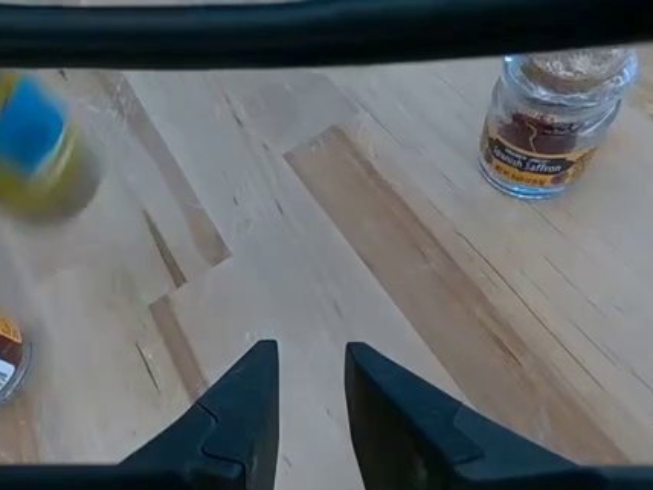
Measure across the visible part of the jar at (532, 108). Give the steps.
Real size ≈ 4.0 cm
Edge pixels: (493, 95), (606, 133)
Size in pixels = √((606 - 493)² + (133 - 95)²) = 119 px
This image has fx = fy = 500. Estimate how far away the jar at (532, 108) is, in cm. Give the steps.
Distance from the camera = focal length · real size / size in pixels = 500 · 4.0 / 119 = 16.8 cm
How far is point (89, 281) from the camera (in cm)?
22.6
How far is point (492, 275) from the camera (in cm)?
18.9
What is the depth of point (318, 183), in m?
0.224
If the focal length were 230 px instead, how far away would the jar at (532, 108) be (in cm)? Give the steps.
Distance from the camera = focal length · real size / size in pixels = 230 · 4.0 / 119 = 7.7 cm
